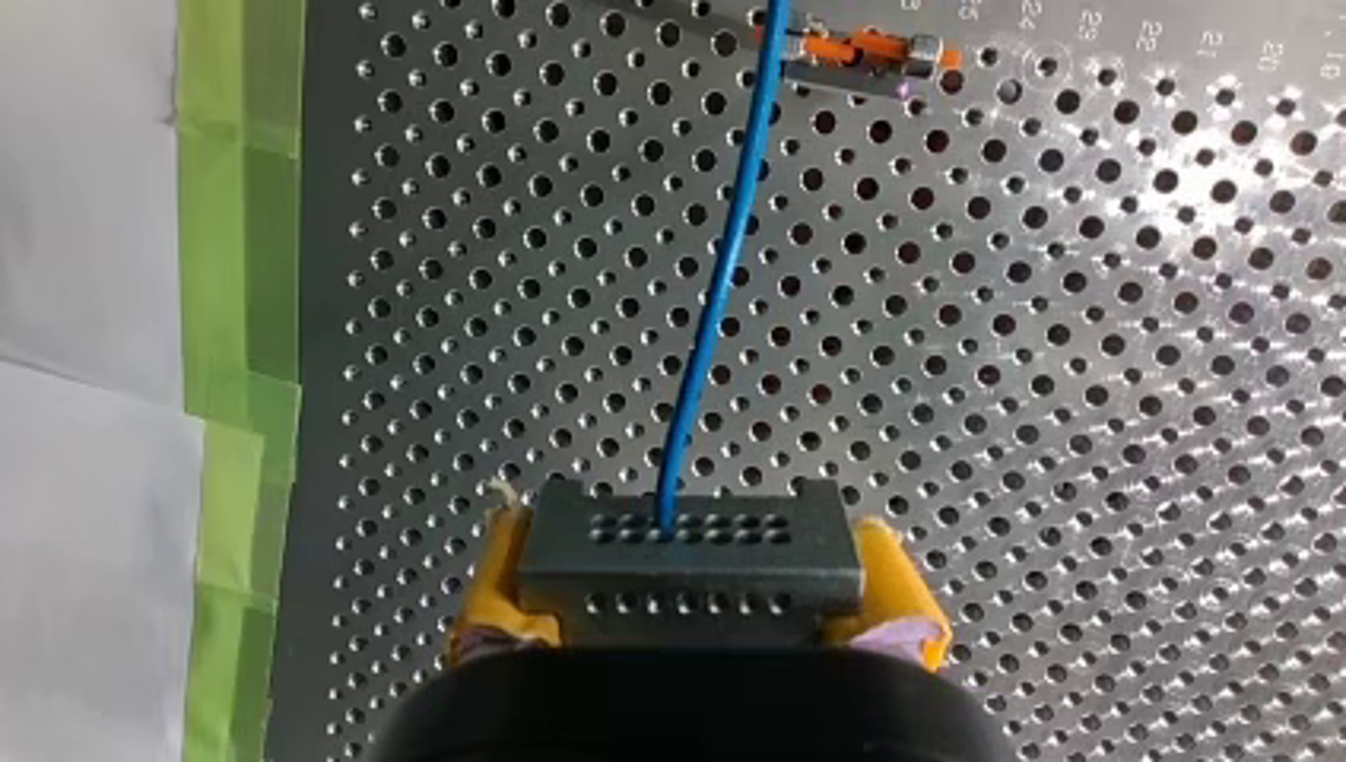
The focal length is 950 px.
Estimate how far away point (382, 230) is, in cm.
37.5
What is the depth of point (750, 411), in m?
0.380
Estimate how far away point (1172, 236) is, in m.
0.340
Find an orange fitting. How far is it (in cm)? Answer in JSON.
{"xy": [849, 55], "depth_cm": 18.6}
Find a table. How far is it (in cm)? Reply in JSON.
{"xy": [1112, 398], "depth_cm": 36.1}
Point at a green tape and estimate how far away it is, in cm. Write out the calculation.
Pixel: (239, 239)
Endpoints: (185, 381), (296, 381)
Size in pixels = 296 - 185 = 111 px
Actual size ≈ 4.9 cm
Distance from the camera = focal length * actual size / size in pixels = 950 * 4.9 / 111 = 41.9 cm
